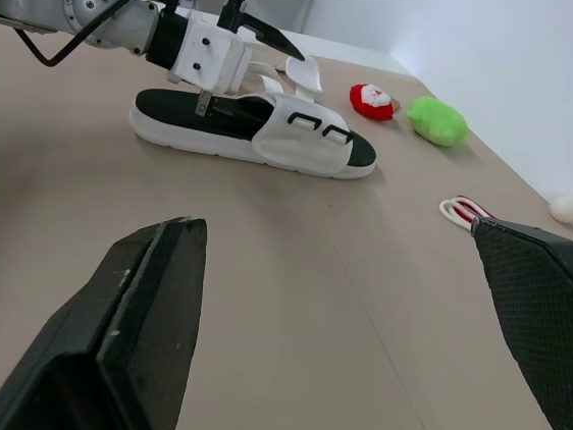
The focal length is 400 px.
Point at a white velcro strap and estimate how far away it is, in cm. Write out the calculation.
Position in the image: (295, 140)
Opposite edges: (297, 168), (311, 102)
Span in pixels = sqrt((311 - 297)^2 + (168 - 102)^2) = 67 px
Physical span: about 6.9 cm
Distance from the camera = focal length * physical span / span in pixels = 400 * 6.9 / 67 = 41.2 cm
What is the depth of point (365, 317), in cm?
30.5
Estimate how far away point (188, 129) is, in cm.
37.7
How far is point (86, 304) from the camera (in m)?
0.061
